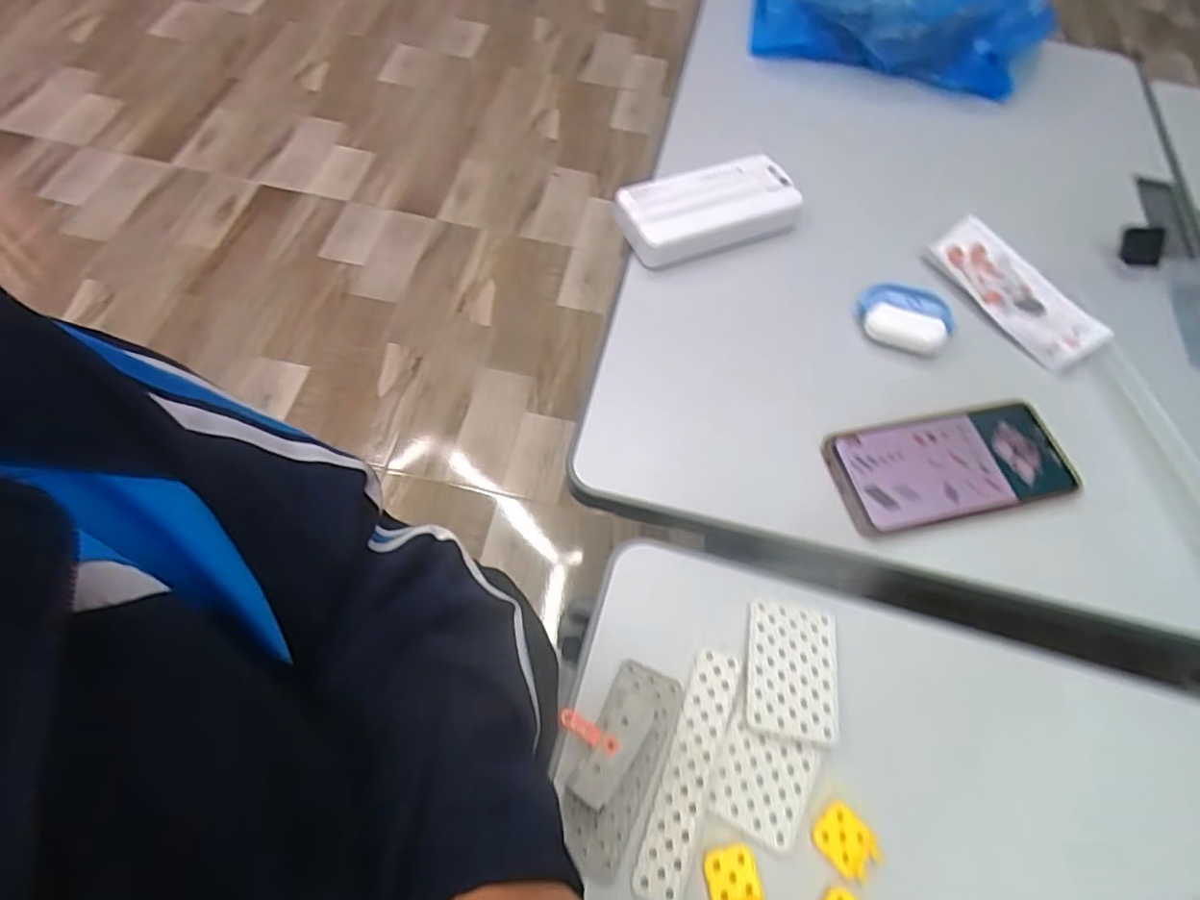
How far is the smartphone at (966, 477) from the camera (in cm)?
42.3
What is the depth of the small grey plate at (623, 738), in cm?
31.2
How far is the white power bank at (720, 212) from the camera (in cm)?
51.3
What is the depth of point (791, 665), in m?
0.351
